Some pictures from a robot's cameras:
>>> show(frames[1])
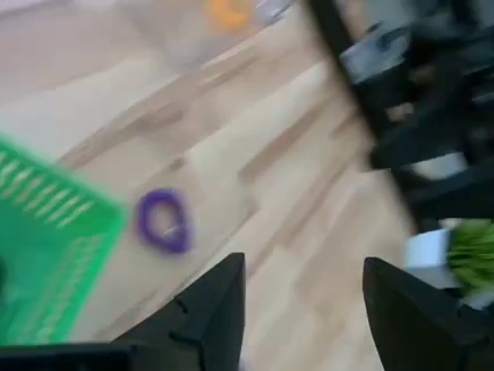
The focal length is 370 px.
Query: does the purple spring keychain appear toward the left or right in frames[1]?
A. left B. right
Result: A. left
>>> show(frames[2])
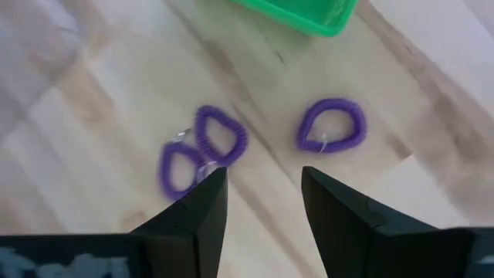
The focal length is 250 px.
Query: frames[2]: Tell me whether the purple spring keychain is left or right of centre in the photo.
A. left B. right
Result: B. right
